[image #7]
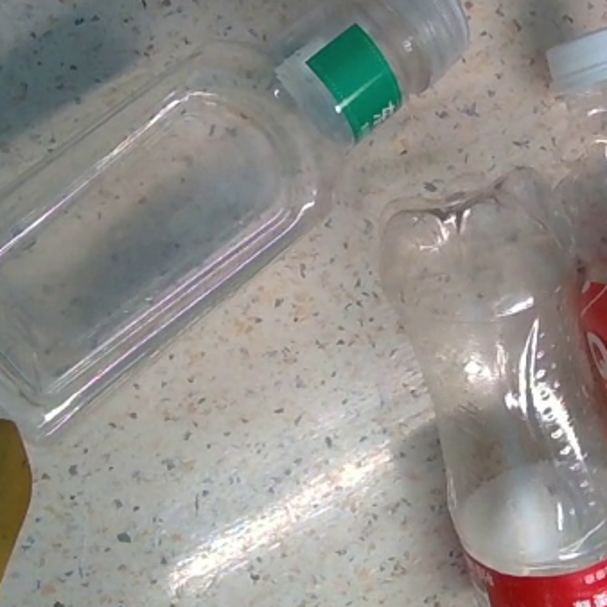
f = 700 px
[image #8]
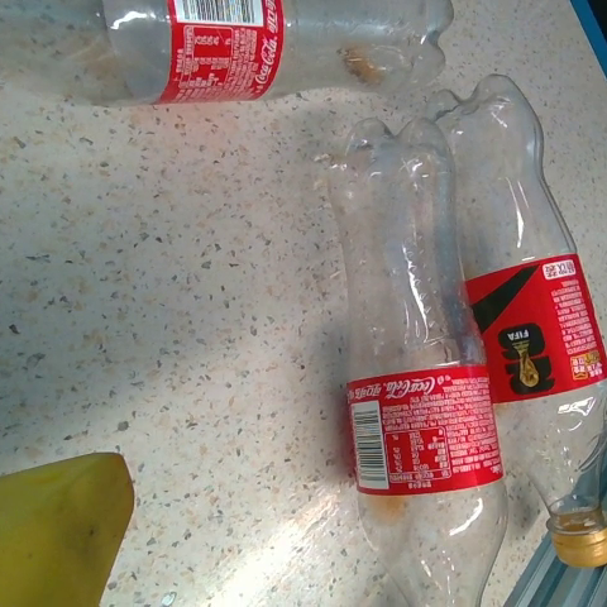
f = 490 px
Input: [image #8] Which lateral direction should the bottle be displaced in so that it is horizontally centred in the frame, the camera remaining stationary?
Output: left
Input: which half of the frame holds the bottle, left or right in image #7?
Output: left
